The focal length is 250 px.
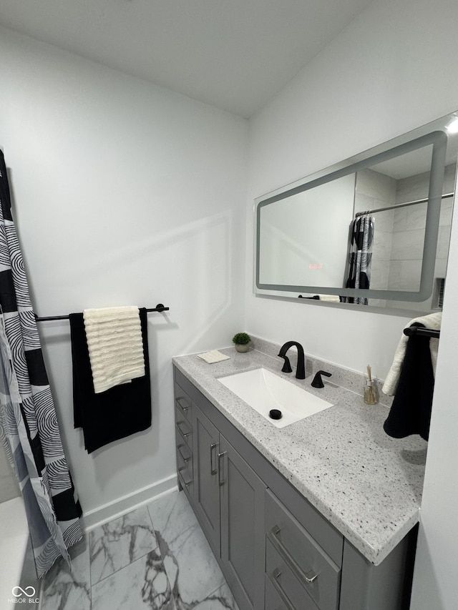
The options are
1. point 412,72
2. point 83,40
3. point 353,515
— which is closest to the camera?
point 353,515

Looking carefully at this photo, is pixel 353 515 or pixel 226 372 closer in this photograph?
pixel 353 515

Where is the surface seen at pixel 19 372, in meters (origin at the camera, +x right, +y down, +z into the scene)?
(-0.87, 0.28, 1.02)

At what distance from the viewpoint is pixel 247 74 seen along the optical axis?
4.08 ft

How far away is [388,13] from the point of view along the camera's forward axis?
0.89 m

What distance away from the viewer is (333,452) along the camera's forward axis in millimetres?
727

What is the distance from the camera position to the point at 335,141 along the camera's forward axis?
1107 millimetres

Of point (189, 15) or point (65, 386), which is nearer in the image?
point (189, 15)

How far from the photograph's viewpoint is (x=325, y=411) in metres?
0.95

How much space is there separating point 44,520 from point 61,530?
0.10m

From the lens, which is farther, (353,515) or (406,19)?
(406,19)

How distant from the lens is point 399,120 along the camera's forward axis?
2.92 feet

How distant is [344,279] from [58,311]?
4.48ft

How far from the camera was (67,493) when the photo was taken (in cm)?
118

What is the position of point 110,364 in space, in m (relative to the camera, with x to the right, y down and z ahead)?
(-0.59, 0.30, 1.23)

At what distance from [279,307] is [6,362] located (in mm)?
1323

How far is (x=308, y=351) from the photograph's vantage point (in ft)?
4.33

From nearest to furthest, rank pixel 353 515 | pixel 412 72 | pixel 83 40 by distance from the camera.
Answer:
1. pixel 353 515
2. pixel 412 72
3. pixel 83 40

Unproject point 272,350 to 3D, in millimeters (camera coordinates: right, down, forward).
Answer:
(273, 284, 1547)

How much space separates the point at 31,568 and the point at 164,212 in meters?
1.76

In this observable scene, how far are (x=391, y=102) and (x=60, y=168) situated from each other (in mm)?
1417

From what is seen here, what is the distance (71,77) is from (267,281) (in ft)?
4.55

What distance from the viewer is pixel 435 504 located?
53cm
